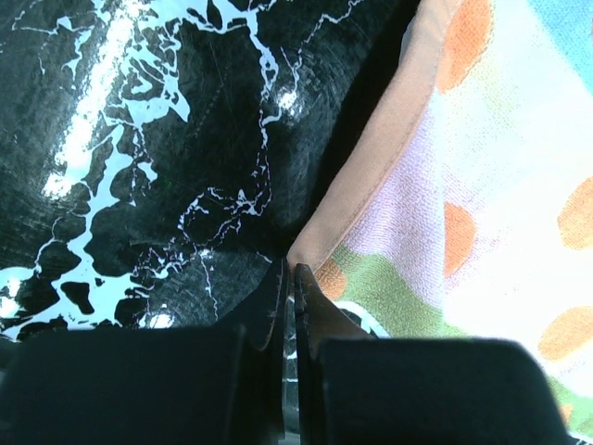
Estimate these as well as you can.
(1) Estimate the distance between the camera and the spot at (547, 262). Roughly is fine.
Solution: 193 mm.
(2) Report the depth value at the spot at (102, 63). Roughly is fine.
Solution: 112 mm.
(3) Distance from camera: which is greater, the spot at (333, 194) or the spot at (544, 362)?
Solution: The spot at (544, 362).
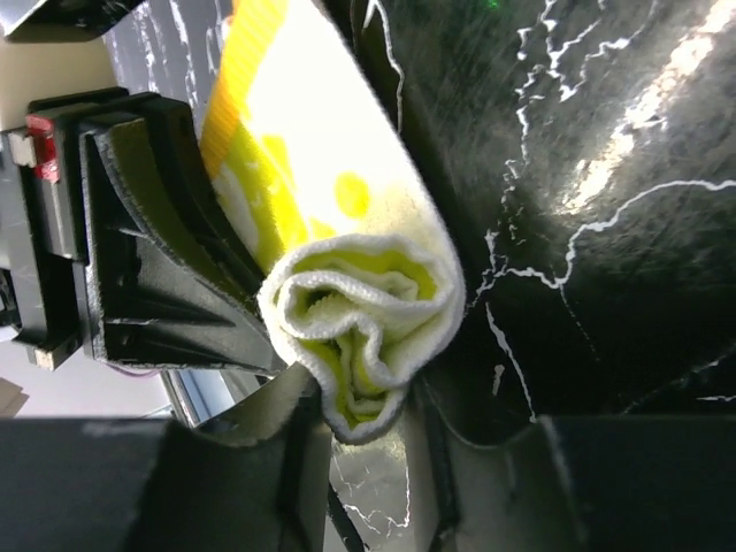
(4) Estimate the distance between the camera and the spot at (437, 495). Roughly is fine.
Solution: 71 mm.
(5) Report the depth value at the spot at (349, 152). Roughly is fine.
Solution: 126 mm.
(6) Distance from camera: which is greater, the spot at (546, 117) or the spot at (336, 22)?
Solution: The spot at (336, 22).
